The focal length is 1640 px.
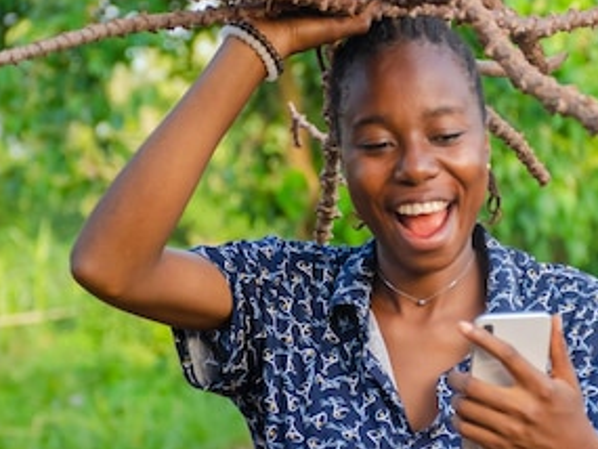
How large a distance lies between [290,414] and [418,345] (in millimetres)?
203

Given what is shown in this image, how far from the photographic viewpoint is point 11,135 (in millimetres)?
7148

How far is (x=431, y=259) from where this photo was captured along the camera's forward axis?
2.15 metres

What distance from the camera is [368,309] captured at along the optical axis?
87.5 inches

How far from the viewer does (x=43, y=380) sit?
370 inches

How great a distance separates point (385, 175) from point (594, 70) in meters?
4.57

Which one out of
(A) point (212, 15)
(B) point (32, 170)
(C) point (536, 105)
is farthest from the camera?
(B) point (32, 170)

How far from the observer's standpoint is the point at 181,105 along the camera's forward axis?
78.8 inches

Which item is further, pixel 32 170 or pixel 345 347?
pixel 32 170

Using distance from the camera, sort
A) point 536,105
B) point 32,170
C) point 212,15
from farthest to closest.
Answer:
point 32,170
point 536,105
point 212,15

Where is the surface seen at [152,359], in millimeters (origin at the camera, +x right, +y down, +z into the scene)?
(-880, 814, 10031)

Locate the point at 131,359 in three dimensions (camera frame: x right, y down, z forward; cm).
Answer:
(-98, 80, 981)

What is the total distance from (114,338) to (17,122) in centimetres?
364

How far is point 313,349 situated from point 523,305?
0.94ft

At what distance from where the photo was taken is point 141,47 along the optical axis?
6922 millimetres

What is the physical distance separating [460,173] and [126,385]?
7.14 meters

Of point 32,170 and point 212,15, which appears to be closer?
point 212,15

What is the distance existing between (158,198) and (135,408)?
263 inches

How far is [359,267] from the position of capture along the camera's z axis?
2264 millimetres

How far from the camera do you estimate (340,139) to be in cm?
217

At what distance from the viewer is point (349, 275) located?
225 centimetres

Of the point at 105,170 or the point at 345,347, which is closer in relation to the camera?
the point at 345,347

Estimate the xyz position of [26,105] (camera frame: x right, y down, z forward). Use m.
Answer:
(-1.17, -0.51, 7.18)
